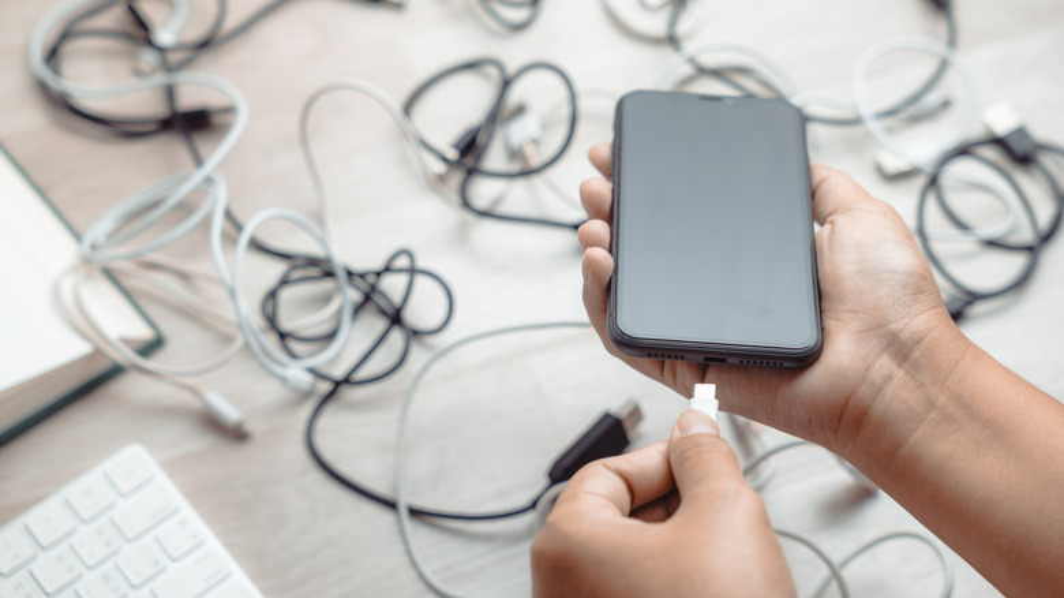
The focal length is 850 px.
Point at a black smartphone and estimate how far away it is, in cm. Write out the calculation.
Pixel: (714, 231)
Edges: (695, 94), (730, 362)
Apparent size = √((730 - 695)² + (362 - 94)²) = 270 px
Real size ≈ 12.7 cm
Depth = focal length × real size / apparent size = 850 × 12.7 / 270 = 40.0 cm
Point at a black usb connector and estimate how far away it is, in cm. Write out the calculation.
Pixel: (598, 441)
Edges: (550, 479), (639, 410)
Apparent size = √((639 - 550)² + (479 - 410)²) = 113 px
Real size ≈ 5.5 cm
Depth = focal length × real size / apparent size = 850 × 5.5 / 113 = 41.4 cm
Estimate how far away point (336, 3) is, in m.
0.50
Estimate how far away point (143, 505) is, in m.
0.40
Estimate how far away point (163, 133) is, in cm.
48.0
